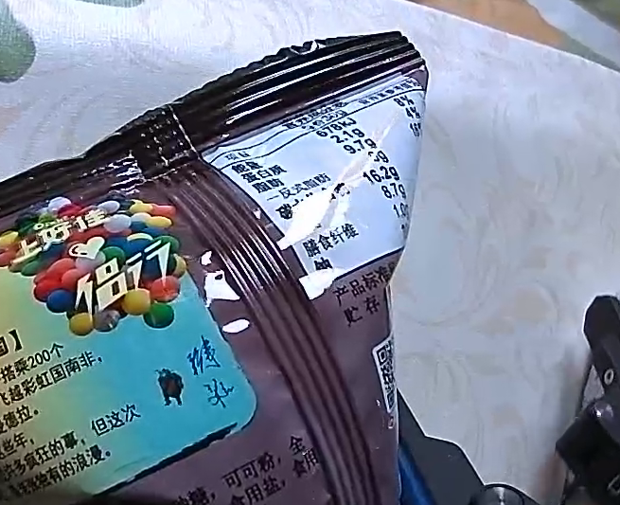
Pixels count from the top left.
Input: pixel (472, 3) further from lens than pixel (262, 329)
Yes or no?
Output: yes
Input: How far off is pixel (262, 329) from pixel (1, 151)?
Output: about 9.0 centimeters
Input: Check whether the distance from the camera to pixel (1, 151) is below 8 centimeters. Yes or no?
Output: no
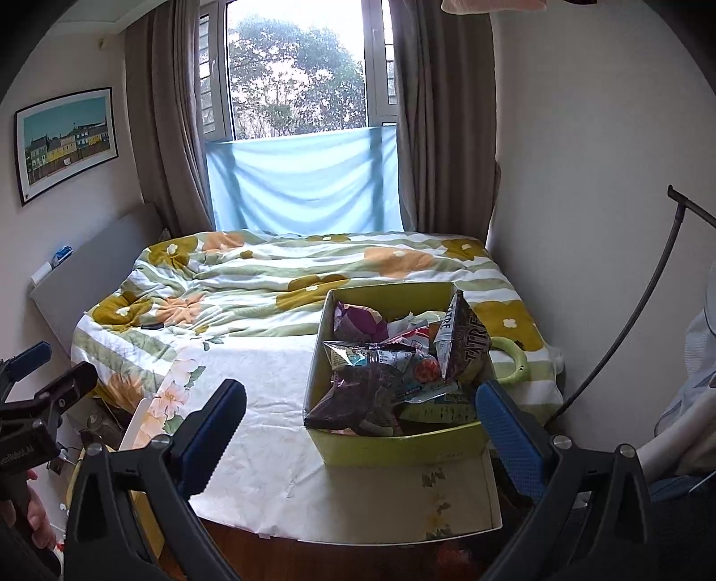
Input: pixel (264, 285) further from lens than pixel (318, 316)
Yes or no?
Output: yes
Input: How far off is pixel (426, 174) from pixel (264, 285)?
Output: about 101.5 centimeters
Input: Check whether the distance from the camera to pixel (274, 153) is below 60 centimeters. Yes or no?
Output: no
